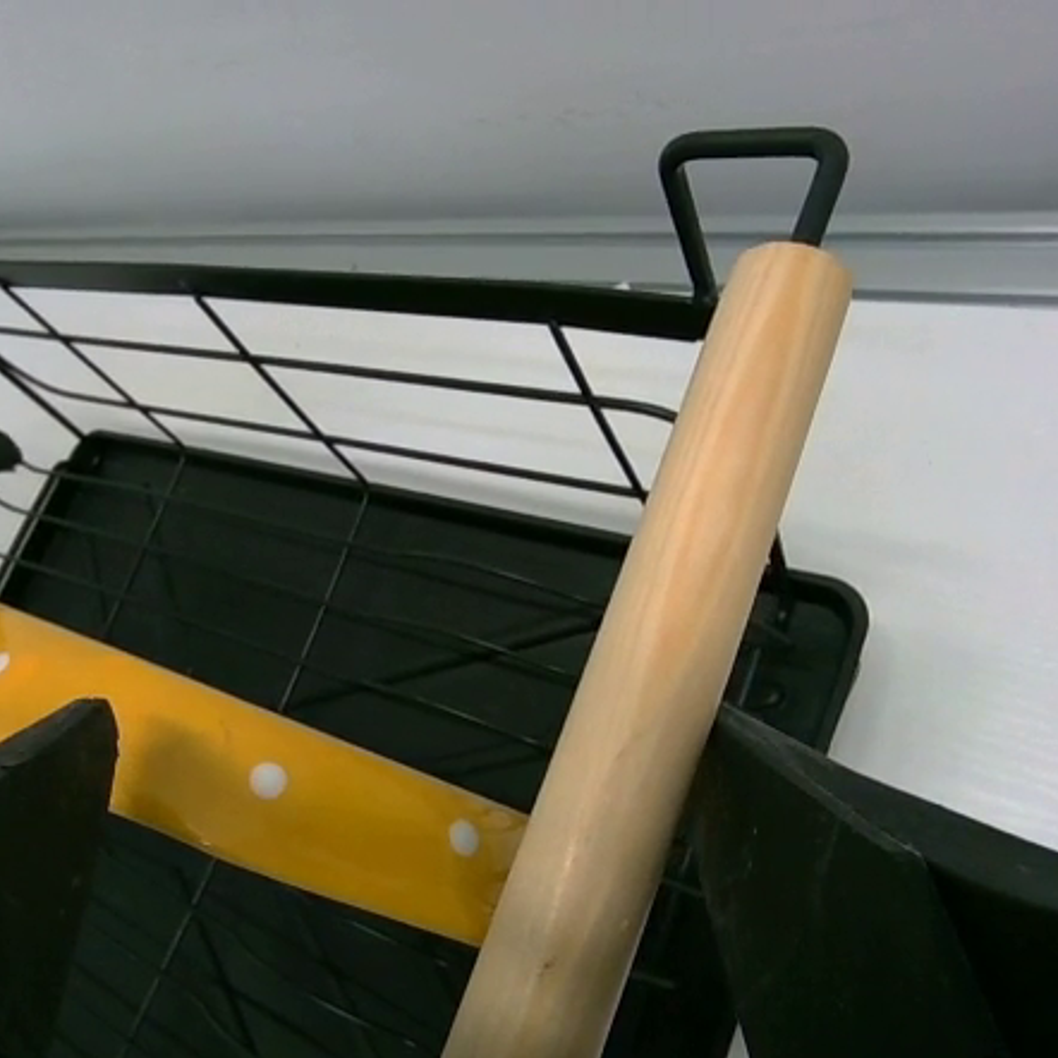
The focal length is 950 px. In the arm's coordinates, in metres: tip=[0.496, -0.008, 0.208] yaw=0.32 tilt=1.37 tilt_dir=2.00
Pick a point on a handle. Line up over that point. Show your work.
Handle: pixel (680, 623)
Spot straight below the gripper: (698, 906)
Gap right in the image ≈ 0.047 m
Gap up in the image ≈ 0.005 m
Image right, in the arm's axes = (cos(yaw), sin(yaw)) = (cos(0.32), sin(0.32)) = (0.949, 0.315)
Image up, in the arm's axes = (-sin(yaw), cos(yaw)) = (-0.315, 0.949)
Move = gap right * image right + gap up * image up = 0.047 * (0.949, 0.315) + 0.005 * (-0.315, 0.949) = (0.043, 0.020) m
Target = tip + move = (0.496, -0.008) + (0.043, 0.020) = (0.539, 0.012) m
Length of the move = sqrt(0.043^2 + 0.020^2) = 0.047 m
Already lined up (within 0.02 m)? 0.047 >= 0.02, so no
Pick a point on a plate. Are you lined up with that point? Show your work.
Plate: pixel (274, 791)
Spot straight below the gripper: (698, 906)
Gap right in the image ≈ -0.027 m
Gap up in the image ≈ -0.006 m (measured in the arm's xy plane; from this camera angle, the point appears above the landing spot)
Image right, in the arm's axes = (cos(yaw), sin(yaw)) = (cos(0.32), sin(0.32)) = (0.949, 0.315)
Image up, in the arm's axes = (-sin(yaw), cos(yaw)) = (-0.315, 0.949)
Move = gap right * image right + gap up * image up = -0.027 * (0.949, 0.315) + (-0.006) * (-0.315, 0.949) = (-0.024, -0.014) m
Target = tip + move = (0.496, -0.008) + (-0.024, -0.014) = (0.472, -0.022) m
Length of the move = sqrt((-0.024)^2 + (-0.014)^2) = 0.028 m
Lined up (within 0.02 m)? 0.028 >= 0.02, so no
